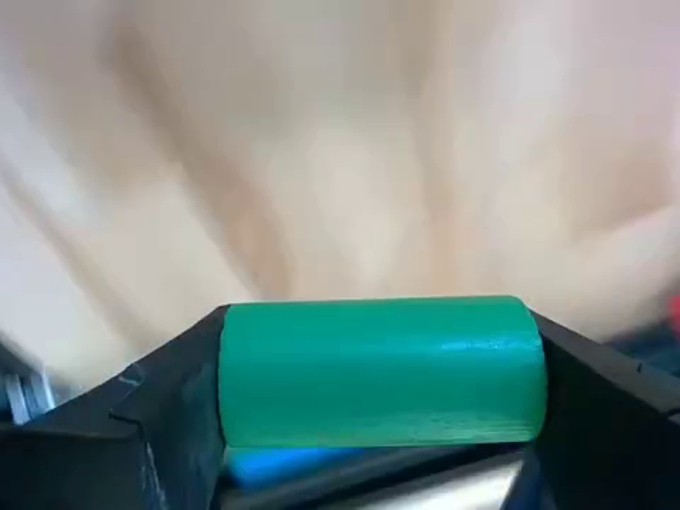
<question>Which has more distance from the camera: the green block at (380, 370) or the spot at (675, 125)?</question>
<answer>The spot at (675, 125).</answer>
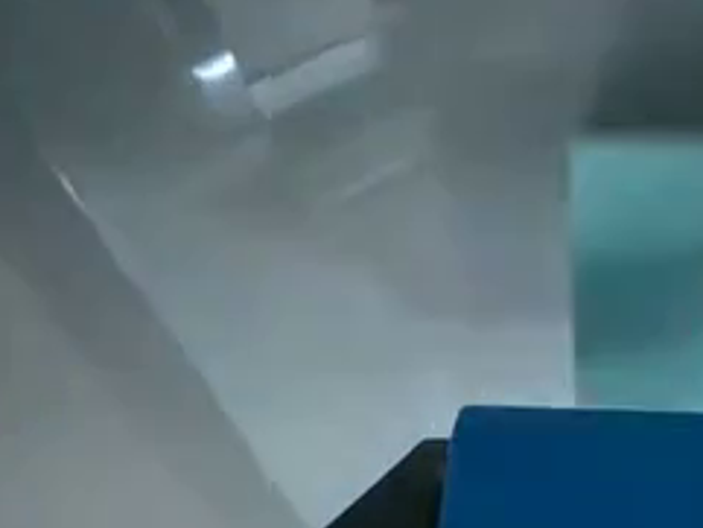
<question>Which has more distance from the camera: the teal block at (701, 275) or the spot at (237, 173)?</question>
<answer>The spot at (237, 173).</answer>
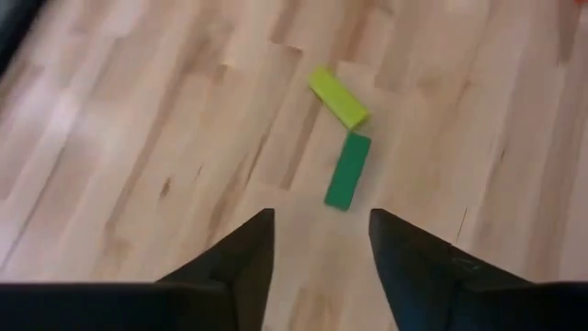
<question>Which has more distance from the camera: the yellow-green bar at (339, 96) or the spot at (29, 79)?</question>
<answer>The spot at (29, 79).</answer>
